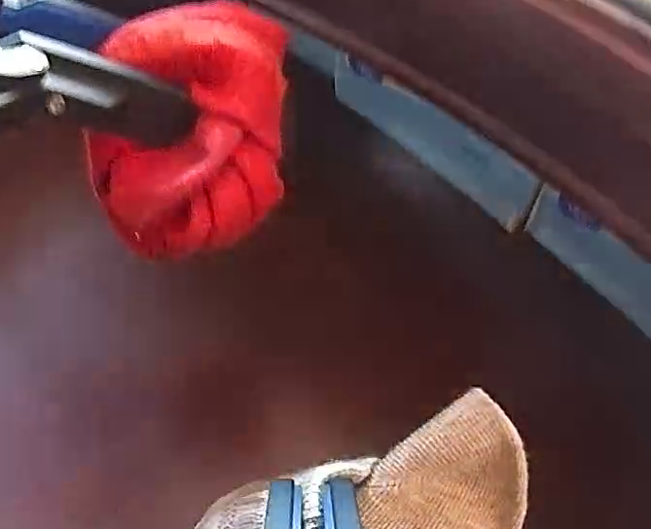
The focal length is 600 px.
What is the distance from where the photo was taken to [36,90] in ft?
0.478

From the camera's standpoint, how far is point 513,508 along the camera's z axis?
0.120 metres

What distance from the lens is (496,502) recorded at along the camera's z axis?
120 mm

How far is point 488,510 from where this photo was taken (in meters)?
0.120

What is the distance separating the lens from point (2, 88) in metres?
0.139
